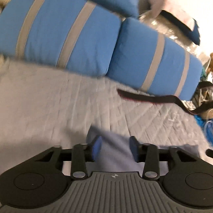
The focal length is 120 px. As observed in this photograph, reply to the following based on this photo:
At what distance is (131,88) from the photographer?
556mm

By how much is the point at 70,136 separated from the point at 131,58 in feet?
1.34

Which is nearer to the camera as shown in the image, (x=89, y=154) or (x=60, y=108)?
(x=89, y=154)

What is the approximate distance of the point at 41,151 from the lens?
20.7cm

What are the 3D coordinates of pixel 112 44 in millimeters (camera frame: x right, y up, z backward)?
(21, 264, -477)

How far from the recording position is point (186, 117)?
566 millimetres

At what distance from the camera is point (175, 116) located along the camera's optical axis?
0.52 m

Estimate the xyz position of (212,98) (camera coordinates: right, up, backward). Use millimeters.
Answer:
(699, 64, -581)

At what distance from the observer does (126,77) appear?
0.54m

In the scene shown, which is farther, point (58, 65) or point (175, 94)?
point (175, 94)

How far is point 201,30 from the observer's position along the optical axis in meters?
0.55

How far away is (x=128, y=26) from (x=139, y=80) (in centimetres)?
26.0

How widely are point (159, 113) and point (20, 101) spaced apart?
1.728ft

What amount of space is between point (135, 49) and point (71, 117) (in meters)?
0.39

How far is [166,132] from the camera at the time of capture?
0.42m

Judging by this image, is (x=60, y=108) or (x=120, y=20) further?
(x=120, y=20)

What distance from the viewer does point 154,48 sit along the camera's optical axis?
1.608 feet
